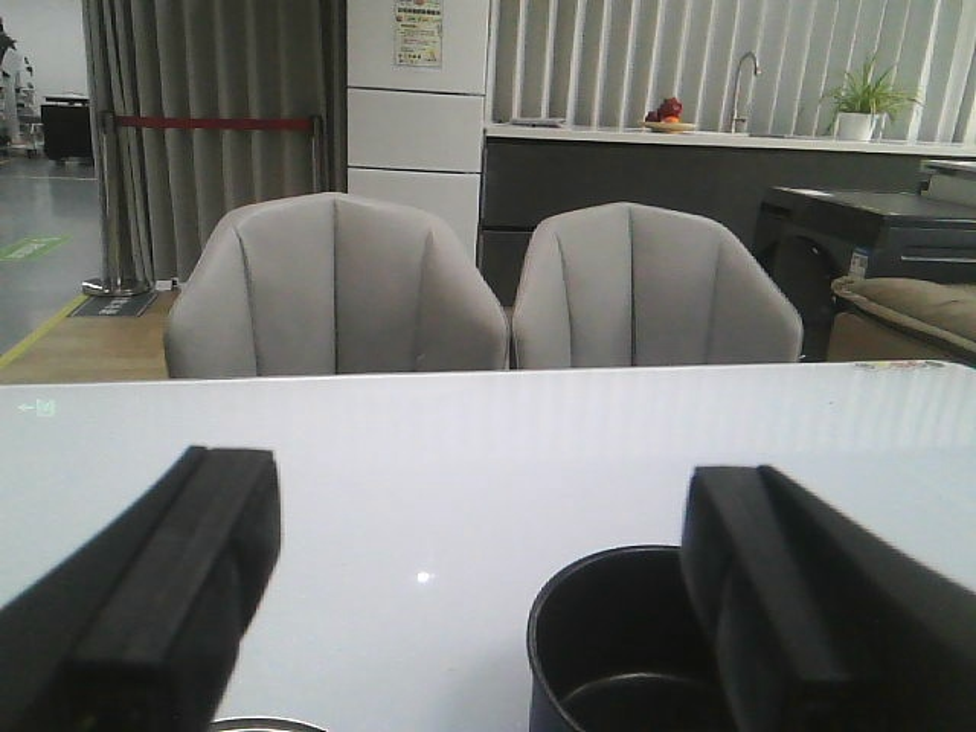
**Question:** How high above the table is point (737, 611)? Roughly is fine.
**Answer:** 27 cm.

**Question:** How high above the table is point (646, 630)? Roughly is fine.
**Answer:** 3 cm.

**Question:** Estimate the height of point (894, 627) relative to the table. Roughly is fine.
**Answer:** 28 cm.

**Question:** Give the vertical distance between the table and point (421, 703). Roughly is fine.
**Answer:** 0 cm.

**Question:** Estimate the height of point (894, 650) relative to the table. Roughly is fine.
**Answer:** 28 cm.

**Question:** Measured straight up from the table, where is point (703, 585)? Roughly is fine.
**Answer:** 27 cm.

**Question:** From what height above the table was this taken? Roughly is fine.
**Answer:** 33 cm.

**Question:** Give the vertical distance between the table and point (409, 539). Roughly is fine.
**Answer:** 0 cm.

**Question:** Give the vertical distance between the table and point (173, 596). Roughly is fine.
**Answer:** 28 cm.

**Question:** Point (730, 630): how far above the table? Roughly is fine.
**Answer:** 27 cm.

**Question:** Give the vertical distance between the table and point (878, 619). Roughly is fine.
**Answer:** 28 cm.

